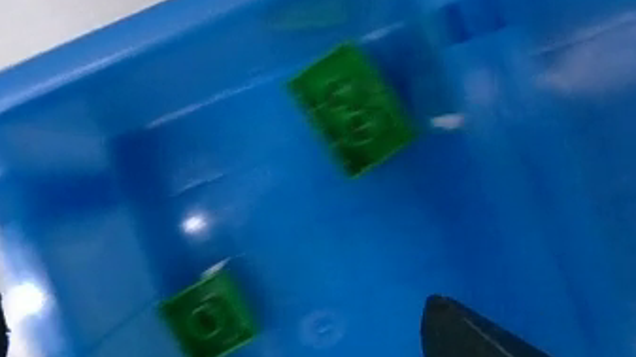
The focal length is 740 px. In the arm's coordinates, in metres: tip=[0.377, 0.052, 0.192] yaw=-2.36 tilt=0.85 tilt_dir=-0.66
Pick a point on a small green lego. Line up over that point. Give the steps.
Small green lego: at (342, 91)
Where the gripper would land: (289, 251)
Offset right in the picture: about 0.023 m
Offset up in the picture: about 0.064 m
Picture right, in the arm's axes = (cos(yaw), sin(yaw)) = (cos(-2.36), sin(-2.36)) = (-0.710, -0.704)
Picture up, in the arm's axes = (-sin(yaw), cos(yaw)) = (0.704, -0.710)
Move = offset right * picture right + offset up * picture up = 0.023 * (-0.710, -0.704) + 0.064 * (0.704, -0.710) = (0.029, -0.062) m
Goal = tip + move = (0.377, 0.052) + (0.029, -0.062) = (0.406, -0.010) m
Distance to move = sqrt(0.029^2 + (-0.062)^2) = 0.068 m
Lined up to begin with (within 0.02 m)? 0.068 >= 0.02, so no
